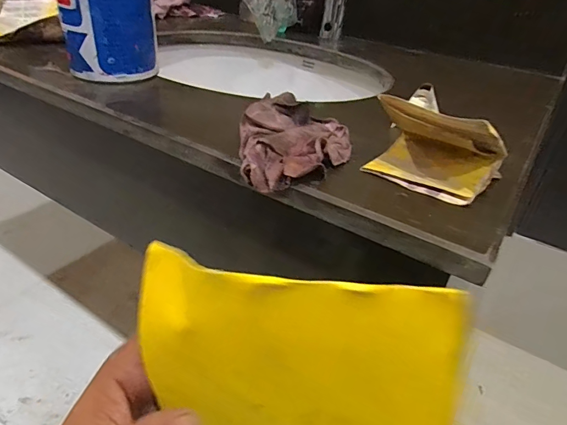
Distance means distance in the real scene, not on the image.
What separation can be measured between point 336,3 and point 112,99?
0.47 meters

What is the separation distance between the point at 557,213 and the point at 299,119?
93.9 cm

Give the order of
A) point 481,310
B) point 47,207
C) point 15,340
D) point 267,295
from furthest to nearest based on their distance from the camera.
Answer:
point 47,207 > point 481,310 > point 15,340 > point 267,295

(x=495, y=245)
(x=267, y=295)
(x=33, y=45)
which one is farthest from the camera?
(x=33, y=45)

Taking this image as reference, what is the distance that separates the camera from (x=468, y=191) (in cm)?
31.1

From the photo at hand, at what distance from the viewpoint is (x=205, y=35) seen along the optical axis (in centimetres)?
78.2

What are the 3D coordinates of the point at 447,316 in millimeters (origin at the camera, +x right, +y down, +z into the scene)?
(61, 39, 152)

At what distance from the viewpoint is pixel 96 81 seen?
1.540 ft

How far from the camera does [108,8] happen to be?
435mm

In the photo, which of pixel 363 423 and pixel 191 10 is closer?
pixel 363 423

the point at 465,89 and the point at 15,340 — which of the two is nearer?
the point at 465,89

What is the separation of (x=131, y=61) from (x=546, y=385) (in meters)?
1.42

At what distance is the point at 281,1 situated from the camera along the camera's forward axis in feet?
2.45

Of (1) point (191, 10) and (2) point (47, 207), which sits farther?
(2) point (47, 207)

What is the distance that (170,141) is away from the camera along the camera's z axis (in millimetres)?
371

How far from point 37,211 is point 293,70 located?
49.29 inches

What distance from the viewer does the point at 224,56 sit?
81.4 centimetres

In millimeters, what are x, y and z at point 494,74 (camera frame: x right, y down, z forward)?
(321, -209, 621)

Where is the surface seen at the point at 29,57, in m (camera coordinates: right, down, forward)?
(-0.370, -0.227, 0.596)

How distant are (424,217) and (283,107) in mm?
173

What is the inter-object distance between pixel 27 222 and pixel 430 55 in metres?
1.50

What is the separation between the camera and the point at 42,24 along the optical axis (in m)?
0.58

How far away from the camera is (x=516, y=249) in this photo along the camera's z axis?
1.25 meters
